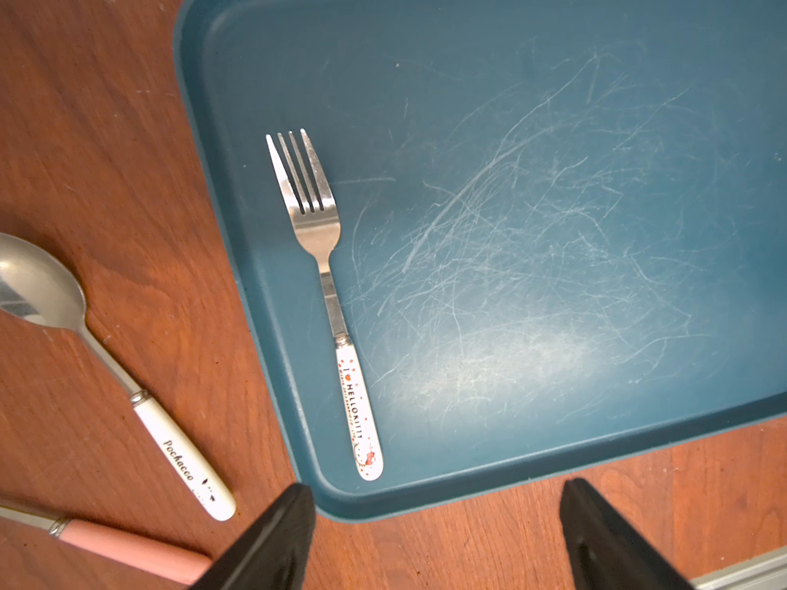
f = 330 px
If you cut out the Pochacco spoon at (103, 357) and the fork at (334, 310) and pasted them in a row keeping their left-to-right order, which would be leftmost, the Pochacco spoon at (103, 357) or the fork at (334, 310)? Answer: The Pochacco spoon
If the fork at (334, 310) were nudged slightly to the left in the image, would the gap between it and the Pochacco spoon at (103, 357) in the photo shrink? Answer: Yes
